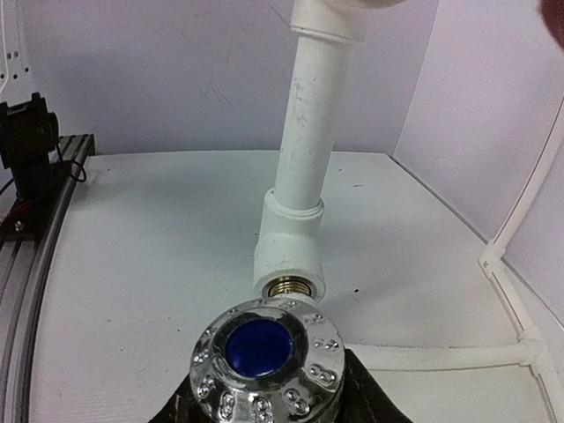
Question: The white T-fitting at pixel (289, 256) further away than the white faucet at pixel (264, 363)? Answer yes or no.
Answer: Yes

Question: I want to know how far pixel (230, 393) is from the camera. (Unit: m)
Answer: 0.06m

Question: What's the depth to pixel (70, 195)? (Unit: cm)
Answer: 41cm

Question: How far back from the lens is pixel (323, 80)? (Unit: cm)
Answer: 12cm

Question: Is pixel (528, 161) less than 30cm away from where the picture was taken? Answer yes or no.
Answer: No

